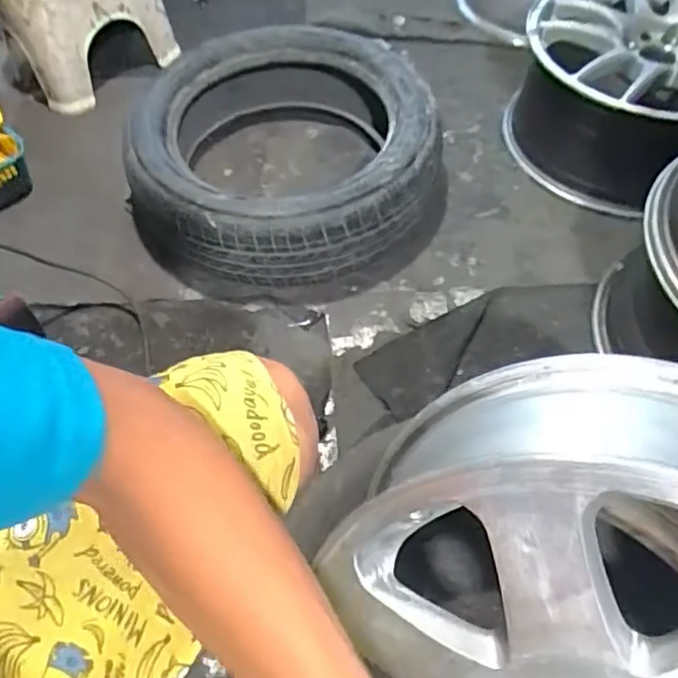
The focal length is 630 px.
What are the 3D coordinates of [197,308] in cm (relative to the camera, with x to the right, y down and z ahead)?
(-23.2, -5.0, 100.8)

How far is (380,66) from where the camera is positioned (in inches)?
42.73

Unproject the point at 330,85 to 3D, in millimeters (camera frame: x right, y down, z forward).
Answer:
(-19, -483, 1190)

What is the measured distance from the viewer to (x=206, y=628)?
0.941ft

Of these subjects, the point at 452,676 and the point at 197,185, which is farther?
the point at 197,185

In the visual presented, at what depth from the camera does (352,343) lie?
955mm

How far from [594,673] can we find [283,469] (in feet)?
0.696

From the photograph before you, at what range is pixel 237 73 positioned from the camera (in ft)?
3.902

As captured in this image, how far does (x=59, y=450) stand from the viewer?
256 millimetres

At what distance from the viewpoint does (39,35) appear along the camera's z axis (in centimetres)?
118.7

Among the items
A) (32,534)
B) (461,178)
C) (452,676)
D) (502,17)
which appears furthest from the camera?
(502,17)

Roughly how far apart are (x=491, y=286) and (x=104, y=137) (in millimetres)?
807

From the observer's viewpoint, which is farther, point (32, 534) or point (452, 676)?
point (452, 676)

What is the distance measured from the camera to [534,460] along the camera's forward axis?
0.346 meters

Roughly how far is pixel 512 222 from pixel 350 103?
39.5 centimetres

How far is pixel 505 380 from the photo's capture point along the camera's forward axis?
19.79 inches

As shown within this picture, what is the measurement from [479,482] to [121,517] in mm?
196

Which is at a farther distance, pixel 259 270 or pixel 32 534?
pixel 259 270

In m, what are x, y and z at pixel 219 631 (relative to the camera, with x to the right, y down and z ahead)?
(-0.054, 0.132, 0.281)

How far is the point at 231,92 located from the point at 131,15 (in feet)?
1.055

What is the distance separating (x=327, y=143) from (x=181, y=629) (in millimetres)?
1023

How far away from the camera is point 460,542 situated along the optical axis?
0.771 metres

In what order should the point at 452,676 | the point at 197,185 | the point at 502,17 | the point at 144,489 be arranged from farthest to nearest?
1. the point at 502,17
2. the point at 197,185
3. the point at 452,676
4. the point at 144,489
